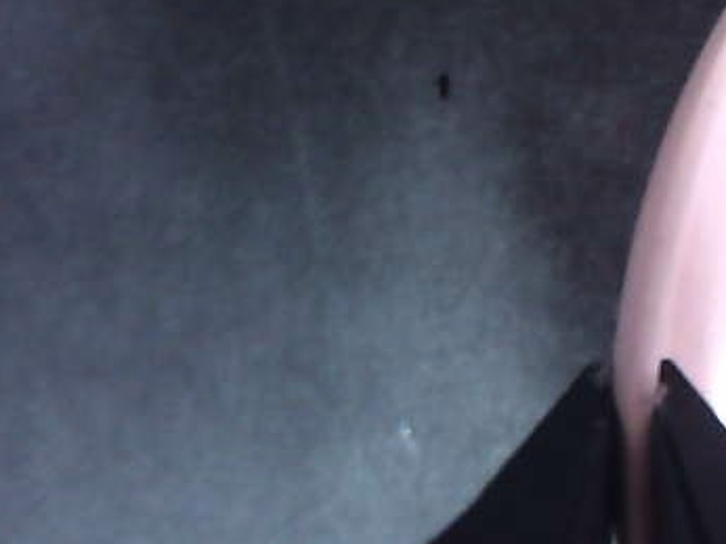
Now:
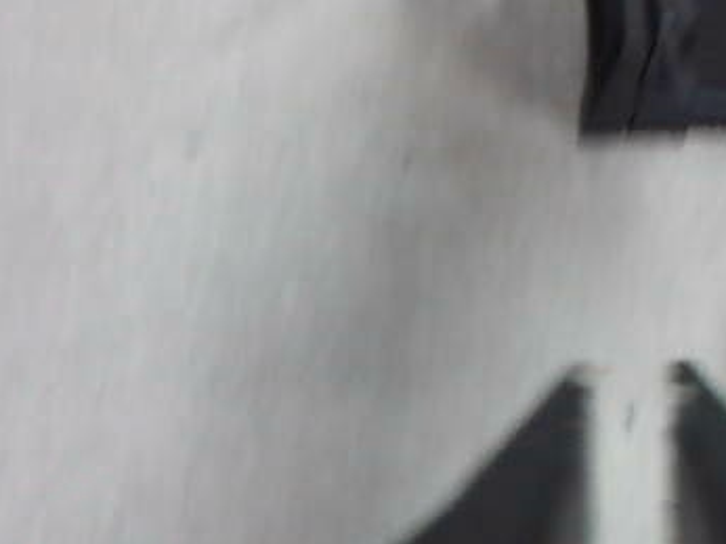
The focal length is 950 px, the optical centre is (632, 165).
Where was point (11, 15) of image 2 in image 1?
out of view
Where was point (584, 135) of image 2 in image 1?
out of view
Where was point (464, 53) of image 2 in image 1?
out of view
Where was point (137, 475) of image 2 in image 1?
out of view
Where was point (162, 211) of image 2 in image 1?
out of view
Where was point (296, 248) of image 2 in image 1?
out of view
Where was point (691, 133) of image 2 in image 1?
out of view
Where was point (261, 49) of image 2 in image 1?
out of view
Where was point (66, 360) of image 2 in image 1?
out of view
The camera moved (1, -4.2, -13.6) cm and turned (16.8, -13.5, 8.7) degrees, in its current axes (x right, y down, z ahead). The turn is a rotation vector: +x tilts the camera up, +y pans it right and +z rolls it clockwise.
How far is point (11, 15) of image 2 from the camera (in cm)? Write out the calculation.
In image 1: out of view, so can't triangulate
Estimated depth ~ 33.5 cm
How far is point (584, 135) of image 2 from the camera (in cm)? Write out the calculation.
In image 1: out of view, so can't triangulate
Estimated depth ~ 36.4 cm
